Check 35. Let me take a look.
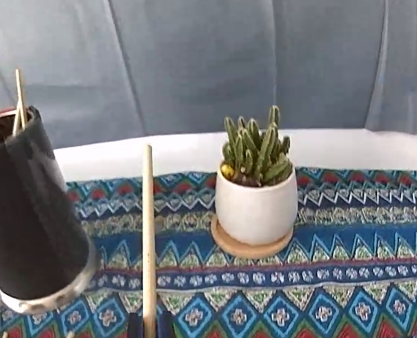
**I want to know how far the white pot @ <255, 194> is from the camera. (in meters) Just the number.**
0.290

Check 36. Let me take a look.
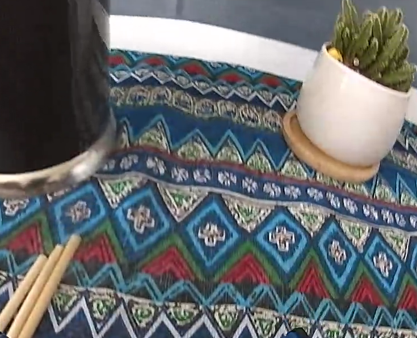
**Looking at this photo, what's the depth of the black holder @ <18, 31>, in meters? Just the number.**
0.127

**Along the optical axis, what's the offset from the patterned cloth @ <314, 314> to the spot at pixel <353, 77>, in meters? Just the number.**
0.047

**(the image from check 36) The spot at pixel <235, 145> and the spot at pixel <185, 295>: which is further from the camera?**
spot at pixel <235, 145>

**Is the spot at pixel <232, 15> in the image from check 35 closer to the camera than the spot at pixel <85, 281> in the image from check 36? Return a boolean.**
False

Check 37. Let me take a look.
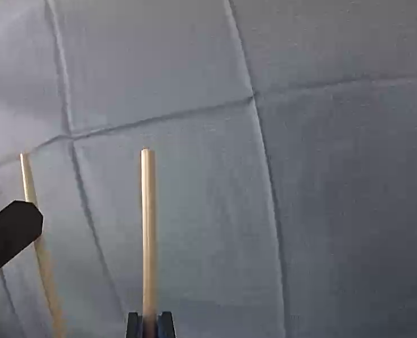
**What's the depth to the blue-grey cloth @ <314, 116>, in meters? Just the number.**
0.318

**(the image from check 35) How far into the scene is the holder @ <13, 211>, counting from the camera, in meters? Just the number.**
0.236

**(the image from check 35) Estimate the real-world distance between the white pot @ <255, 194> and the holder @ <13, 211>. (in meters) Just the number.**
0.195

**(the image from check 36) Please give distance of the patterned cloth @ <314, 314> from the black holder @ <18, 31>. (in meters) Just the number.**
0.187

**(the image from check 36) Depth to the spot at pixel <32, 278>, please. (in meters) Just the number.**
0.138

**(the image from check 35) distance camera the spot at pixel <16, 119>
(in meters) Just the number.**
0.271

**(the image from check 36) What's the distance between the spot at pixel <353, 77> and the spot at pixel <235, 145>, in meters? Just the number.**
0.094

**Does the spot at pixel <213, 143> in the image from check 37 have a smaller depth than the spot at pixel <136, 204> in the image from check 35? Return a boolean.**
True

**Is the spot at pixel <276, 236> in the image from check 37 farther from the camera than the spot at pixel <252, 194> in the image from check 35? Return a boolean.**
True

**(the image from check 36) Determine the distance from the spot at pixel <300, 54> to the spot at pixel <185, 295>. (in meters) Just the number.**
0.369

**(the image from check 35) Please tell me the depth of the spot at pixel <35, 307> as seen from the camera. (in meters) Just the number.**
0.279

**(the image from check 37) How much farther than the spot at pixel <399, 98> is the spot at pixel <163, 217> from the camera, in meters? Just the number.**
0.073

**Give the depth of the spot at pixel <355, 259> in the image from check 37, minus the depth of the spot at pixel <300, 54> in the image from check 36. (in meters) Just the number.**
-0.105

